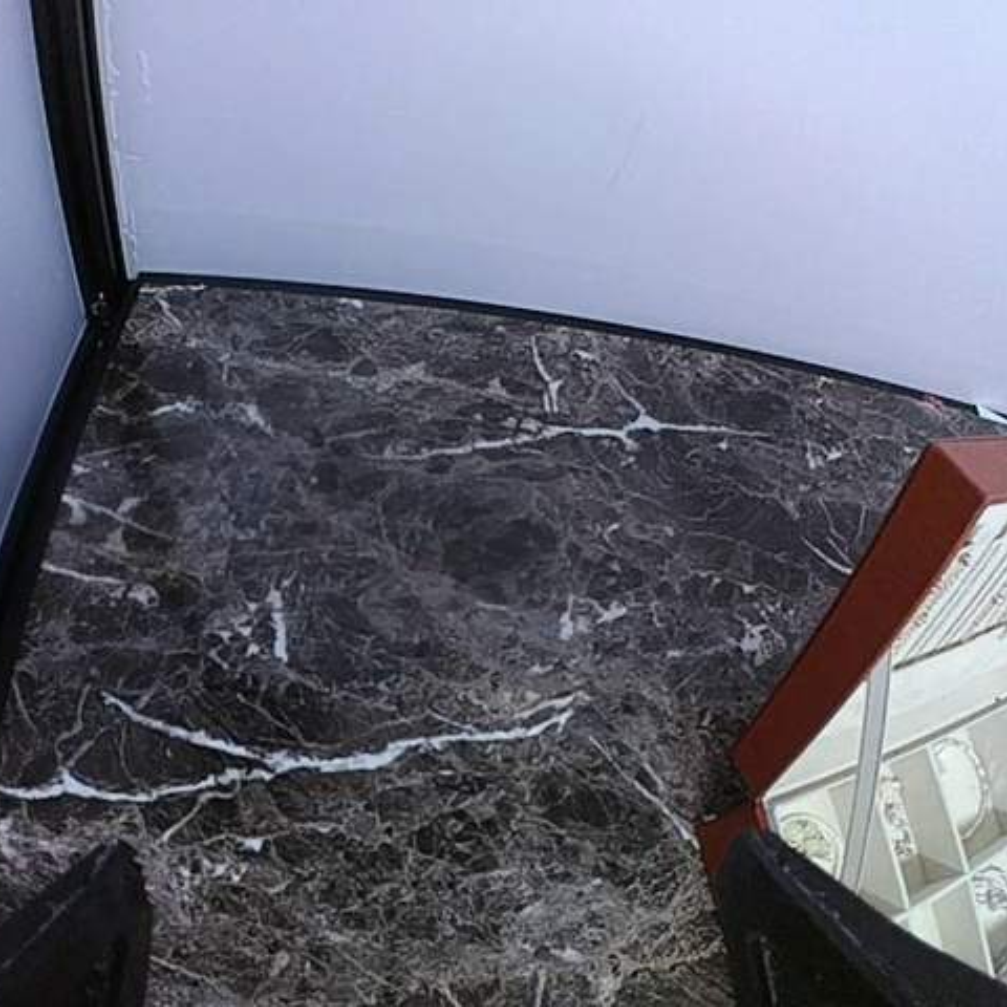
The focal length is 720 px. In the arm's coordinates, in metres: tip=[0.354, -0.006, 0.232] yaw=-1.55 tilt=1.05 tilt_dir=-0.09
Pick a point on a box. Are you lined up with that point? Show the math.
Box: at (869, 724)
Going straight down, the gripper lands at: (344, 932)
Gap right in the picture ~ 0.170 m
Gap up in the picture ~ 0.048 m
Picture right, in the arm's axes = (cos(yaw), sin(yaw)) = (cos(-1.55), sin(-1.55)) = (0.021, -1.000)
Picture up, in the arm's axes = (-sin(yaw), cos(yaw)) = (1.000, 0.021)
Move = gap right * picture right + gap up * picture up = 0.170 * (0.021, -1.000) + 0.048 * (1.000, 0.021) = (0.052, -0.169) m
New position = tip + move = (0.354, -0.006) + (0.052, -0.169) = (0.406, -0.175) m
Distance to move = sqrt(0.052**2 + (-0.169)**2) = 0.177 m
Lined up (within 0.02 m)? 0.177 >= 0.02, so no
